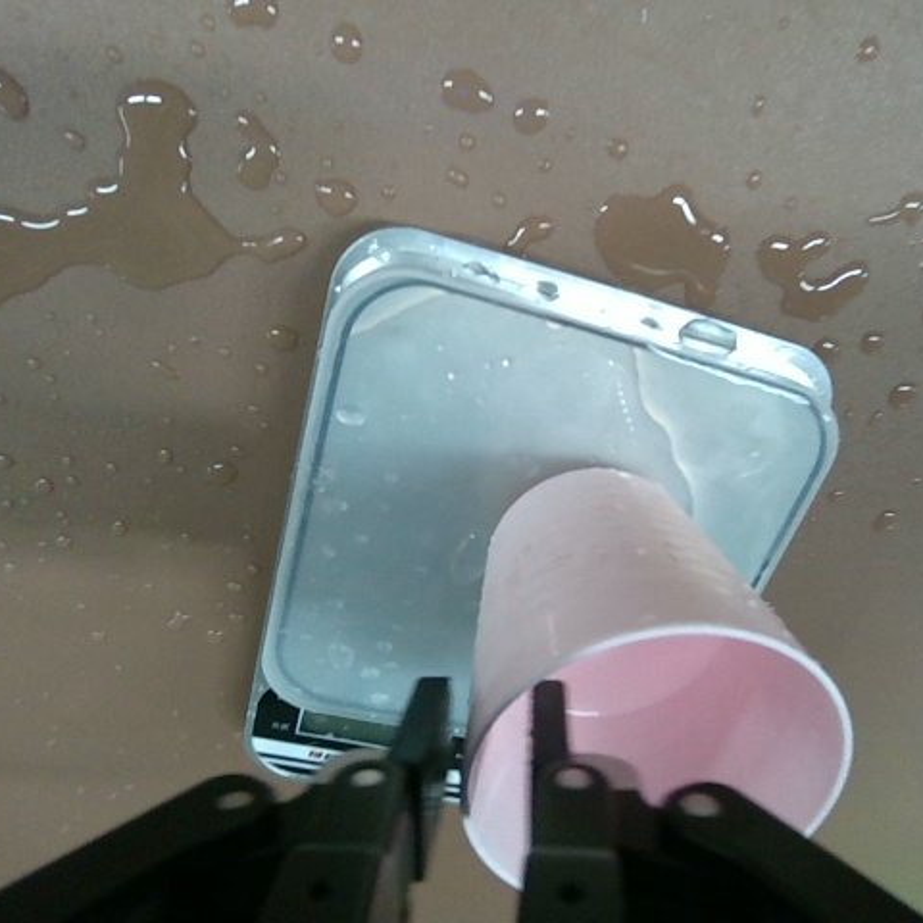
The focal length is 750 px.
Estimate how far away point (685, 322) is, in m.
0.201
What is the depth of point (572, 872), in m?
0.089
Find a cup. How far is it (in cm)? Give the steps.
Location: (614, 600)
Edges: (471, 692), (789, 634)
Apparent span = sqrt((789 - 471)**2 + (692 - 634)**2) = 323 px
Actual span ~ 6.2 cm
Depth = focal length * actual span / apparent span = 750 * 6.2 / 323 = 14.4 cm
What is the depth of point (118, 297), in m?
0.212
